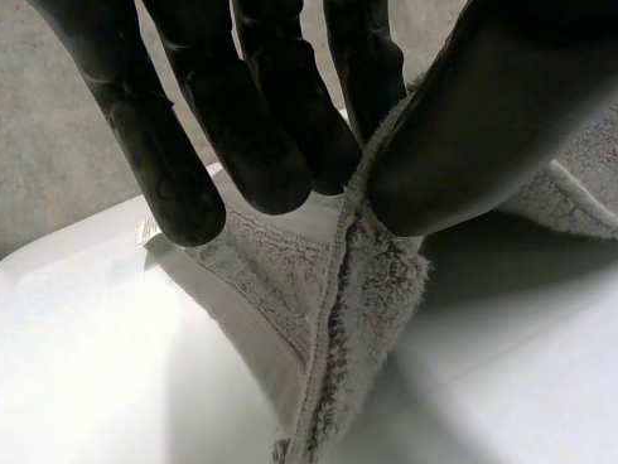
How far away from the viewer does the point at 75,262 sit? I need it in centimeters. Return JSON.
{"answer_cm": 47.5}
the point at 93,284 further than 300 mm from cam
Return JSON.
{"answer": true}
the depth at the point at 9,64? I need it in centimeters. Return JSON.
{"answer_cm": 57.9}
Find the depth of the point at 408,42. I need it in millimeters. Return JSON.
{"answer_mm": 689}
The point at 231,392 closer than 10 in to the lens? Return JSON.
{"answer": true}
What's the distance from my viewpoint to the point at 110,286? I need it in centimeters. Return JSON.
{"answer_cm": 38.0}
